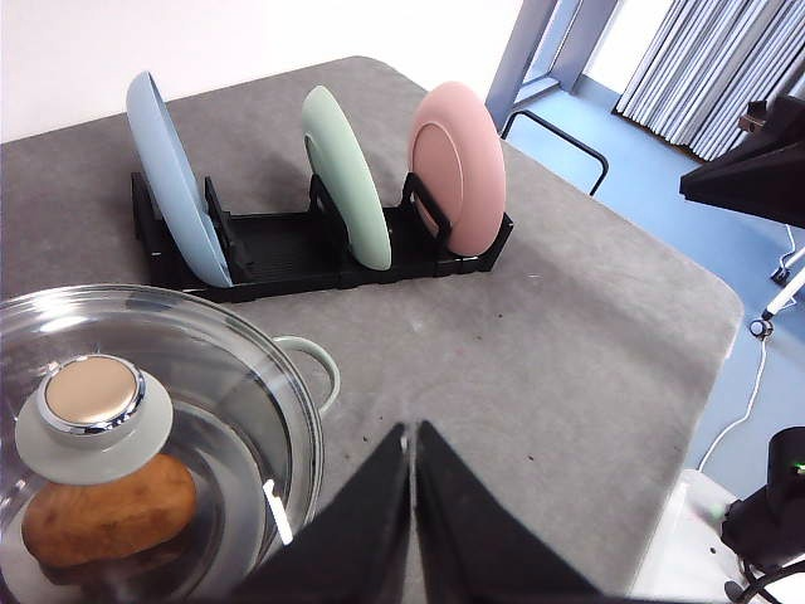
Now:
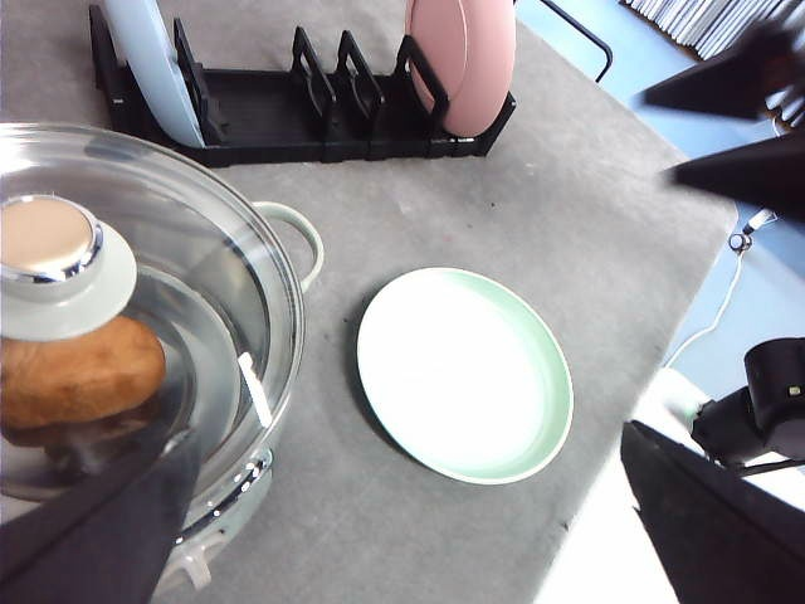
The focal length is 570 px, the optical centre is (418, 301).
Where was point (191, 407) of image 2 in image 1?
[220, 538]
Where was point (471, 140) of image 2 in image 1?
[475, 258]
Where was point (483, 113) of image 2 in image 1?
[483, 234]
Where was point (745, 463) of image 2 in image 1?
[781, 565]
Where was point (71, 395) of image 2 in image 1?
[110, 533]
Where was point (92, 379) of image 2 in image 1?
[130, 516]
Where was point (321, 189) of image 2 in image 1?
[338, 314]
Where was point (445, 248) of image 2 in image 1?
[458, 361]
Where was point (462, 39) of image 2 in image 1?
[458, 176]
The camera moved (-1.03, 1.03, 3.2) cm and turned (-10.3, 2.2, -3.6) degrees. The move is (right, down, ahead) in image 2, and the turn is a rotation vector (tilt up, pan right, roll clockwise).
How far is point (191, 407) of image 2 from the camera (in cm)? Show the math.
Match in image 1: (220, 538)
Lens distortion: small
Corrected for the turn = (220, 538) rotated by (10.3, -2.2, 3.6) degrees = (196, 415)
Parallax in y = 415 - 407 = 8 px, too small to triangulate
Depth ≈ 38.7 cm
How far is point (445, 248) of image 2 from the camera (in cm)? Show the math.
Match in image 1: (458, 361)
Lens distortion: small
Corrected for the turn = (458, 361) rotated by (10.3, -2.2, 3.6) degrees = (435, 260)
Parallax in y = 260 - 248 = 12 px
Pixels from centre = 260 - 301 = -41 px
Depth = (focal length × move down - pixels from centre × move ahead) / parallax = (570 × 1.03 - (-41) × 3.2) / 12 = (587.1 - (-131.2)) / 12 = 718.3 / 12 = 59.9 cm
